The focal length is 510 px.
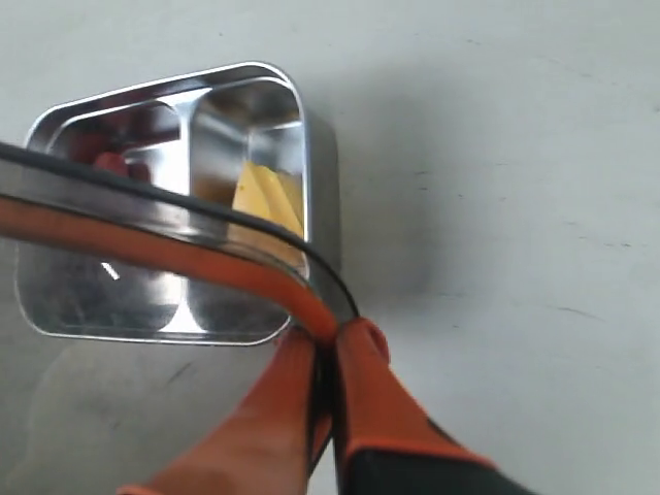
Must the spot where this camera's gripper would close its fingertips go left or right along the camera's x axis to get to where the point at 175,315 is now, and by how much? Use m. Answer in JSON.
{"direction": "left", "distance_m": 0.088}

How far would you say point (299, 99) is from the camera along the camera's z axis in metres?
0.25

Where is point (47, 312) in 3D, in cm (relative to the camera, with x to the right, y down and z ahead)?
(-17.9, 5.5, 32.7)

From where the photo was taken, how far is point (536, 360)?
25.3 cm

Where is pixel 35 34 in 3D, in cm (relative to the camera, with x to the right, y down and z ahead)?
(-26.0, -17.1, 45.7)

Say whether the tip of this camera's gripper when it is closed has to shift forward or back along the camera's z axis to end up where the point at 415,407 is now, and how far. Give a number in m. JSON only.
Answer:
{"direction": "back", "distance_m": 0.038}

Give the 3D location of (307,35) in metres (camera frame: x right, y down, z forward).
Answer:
(-0.013, -0.123, 0.330)

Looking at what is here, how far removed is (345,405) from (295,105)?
244 millimetres

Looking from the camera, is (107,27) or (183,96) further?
(107,27)

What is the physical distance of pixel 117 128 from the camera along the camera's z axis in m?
0.36

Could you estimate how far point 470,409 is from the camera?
0.867 ft

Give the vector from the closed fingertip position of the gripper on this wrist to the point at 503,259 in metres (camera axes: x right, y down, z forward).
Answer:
(0.091, -0.015, 0.144)

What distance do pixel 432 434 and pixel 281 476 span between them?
24 millimetres

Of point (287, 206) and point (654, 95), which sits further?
point (287, 206)

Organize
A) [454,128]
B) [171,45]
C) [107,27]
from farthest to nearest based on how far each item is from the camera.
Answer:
[107,27] → [171,45] → [454,128]

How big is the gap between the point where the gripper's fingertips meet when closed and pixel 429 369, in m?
0.17

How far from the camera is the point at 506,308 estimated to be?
0.857 feet

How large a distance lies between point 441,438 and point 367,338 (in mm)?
36

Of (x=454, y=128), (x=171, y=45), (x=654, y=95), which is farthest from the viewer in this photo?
(x=171, y=45)

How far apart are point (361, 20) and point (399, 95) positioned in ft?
0.18

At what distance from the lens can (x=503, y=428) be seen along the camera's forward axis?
0.842 ft

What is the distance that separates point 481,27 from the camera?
28.0cm

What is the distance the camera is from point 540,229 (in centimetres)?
25.7

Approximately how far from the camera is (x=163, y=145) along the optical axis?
1.223ft

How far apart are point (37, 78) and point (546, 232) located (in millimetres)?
434

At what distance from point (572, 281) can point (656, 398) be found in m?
0.06

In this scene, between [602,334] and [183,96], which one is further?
[183,96]
